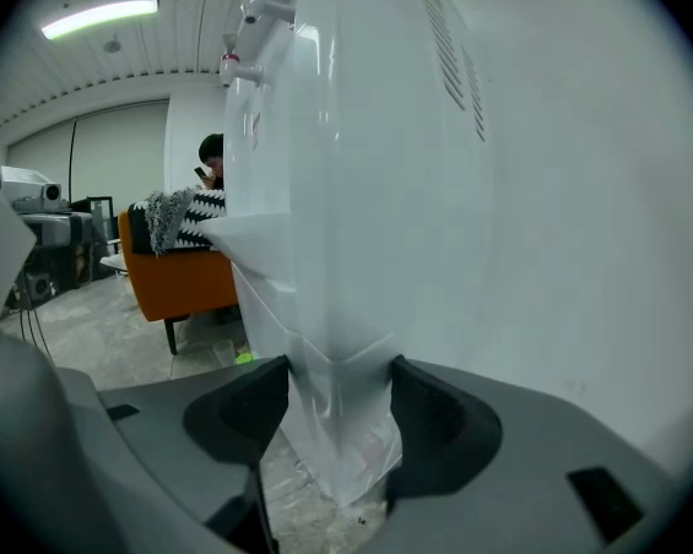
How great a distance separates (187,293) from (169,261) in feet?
0.401

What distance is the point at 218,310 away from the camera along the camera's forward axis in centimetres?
80.7

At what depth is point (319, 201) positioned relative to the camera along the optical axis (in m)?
0.059

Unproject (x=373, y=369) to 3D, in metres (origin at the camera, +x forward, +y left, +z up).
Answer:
(0.078, -0.012, -0.042)

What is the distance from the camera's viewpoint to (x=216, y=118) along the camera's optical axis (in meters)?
1.783

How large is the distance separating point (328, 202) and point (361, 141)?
25 millimetres

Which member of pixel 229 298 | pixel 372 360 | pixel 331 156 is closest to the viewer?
pixel 331 156

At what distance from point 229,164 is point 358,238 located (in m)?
0.262

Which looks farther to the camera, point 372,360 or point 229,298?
point 229,298

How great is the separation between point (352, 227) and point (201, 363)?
0.746 m

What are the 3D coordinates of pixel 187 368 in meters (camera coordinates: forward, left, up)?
(0.478, 0.538, -0.318)

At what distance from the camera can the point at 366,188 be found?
0.060 metres

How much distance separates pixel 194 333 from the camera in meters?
0.636

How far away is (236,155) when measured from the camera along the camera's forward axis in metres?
0.175

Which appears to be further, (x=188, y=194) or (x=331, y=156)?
(x=188, y=194)

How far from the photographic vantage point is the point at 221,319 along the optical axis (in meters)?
0.752

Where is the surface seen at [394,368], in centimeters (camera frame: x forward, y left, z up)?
(8.3, -2.3, -4.4)

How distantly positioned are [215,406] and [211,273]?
0.650m

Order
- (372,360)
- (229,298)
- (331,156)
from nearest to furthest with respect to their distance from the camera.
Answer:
1. (331,156)
2. (372,360)
3. (229,298)

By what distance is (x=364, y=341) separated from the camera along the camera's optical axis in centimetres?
7.3

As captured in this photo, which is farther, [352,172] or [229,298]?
[229,298]

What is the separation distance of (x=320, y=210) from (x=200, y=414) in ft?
0.250

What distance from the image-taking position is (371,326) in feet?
0.239
